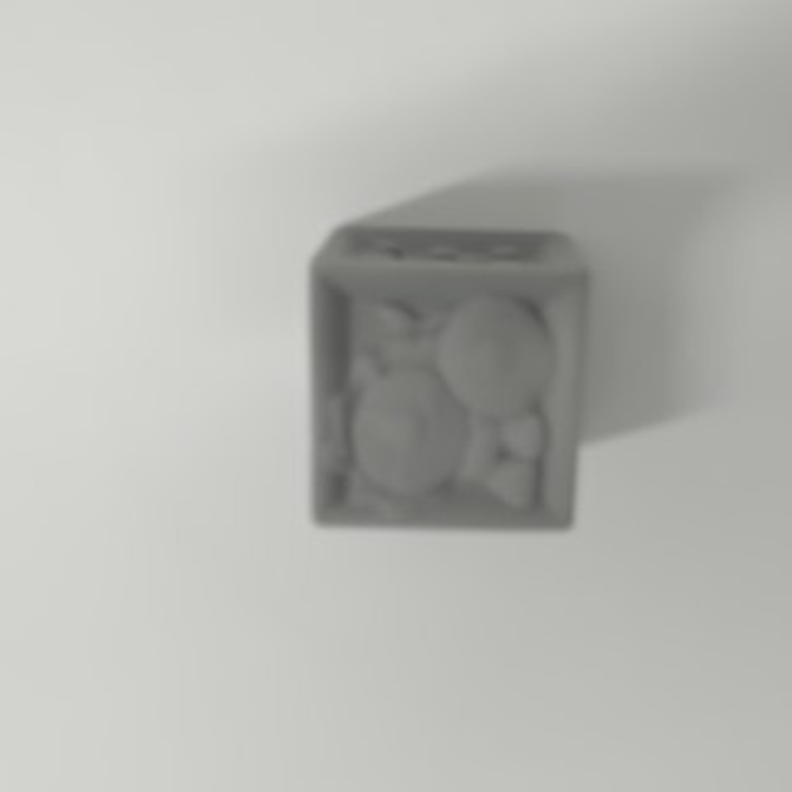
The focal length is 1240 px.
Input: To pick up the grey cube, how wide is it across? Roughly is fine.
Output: 5 cm
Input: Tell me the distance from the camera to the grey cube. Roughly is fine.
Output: 24 cm
